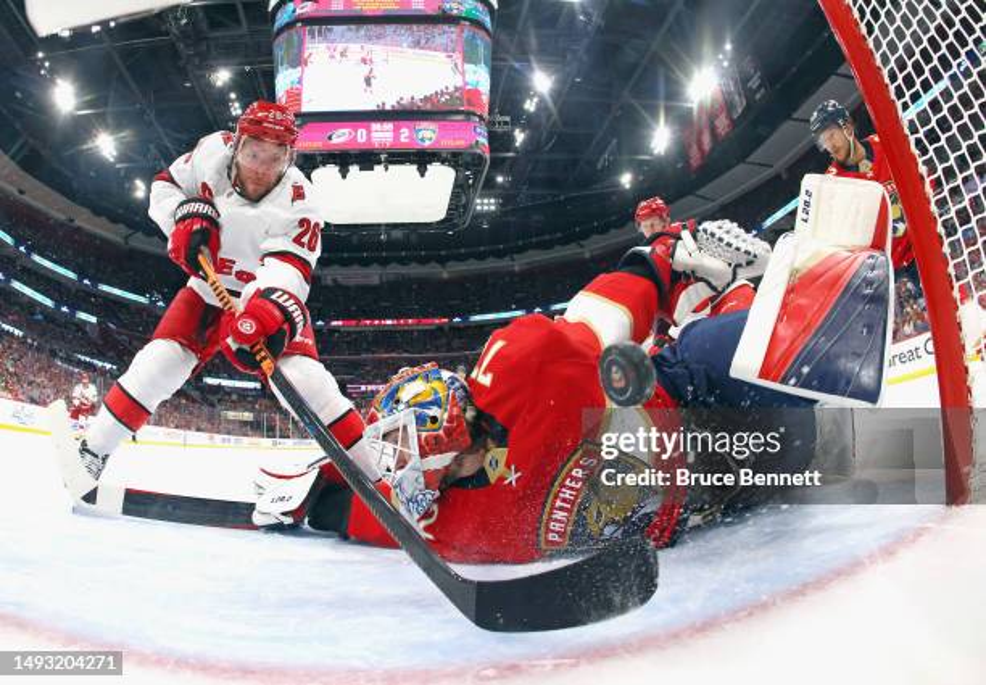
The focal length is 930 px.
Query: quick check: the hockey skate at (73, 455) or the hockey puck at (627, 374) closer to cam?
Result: the hockey puck
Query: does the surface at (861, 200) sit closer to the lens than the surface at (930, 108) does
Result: yes
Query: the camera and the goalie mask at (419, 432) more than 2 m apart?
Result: no
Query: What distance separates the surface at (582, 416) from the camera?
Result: about 1.52 m
